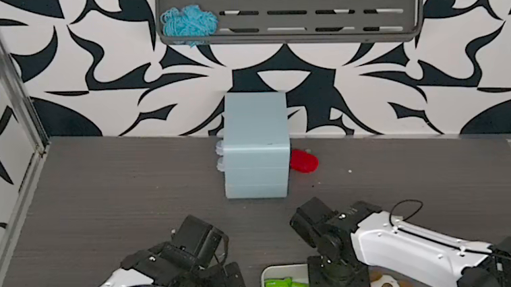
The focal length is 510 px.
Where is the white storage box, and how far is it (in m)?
(270, 271), 0.951 m
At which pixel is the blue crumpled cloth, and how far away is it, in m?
(191, 20), 0.921 m
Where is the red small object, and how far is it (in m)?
(306, 163), 1.170 m
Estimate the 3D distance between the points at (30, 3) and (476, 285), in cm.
94.9
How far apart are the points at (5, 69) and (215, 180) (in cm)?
50.3
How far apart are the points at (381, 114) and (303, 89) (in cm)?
20.7
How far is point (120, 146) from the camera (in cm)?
125.4
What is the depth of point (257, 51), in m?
1.09
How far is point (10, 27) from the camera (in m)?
1.04
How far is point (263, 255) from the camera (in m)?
1.02
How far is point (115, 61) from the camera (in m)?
1.11
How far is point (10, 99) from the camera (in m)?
1.14
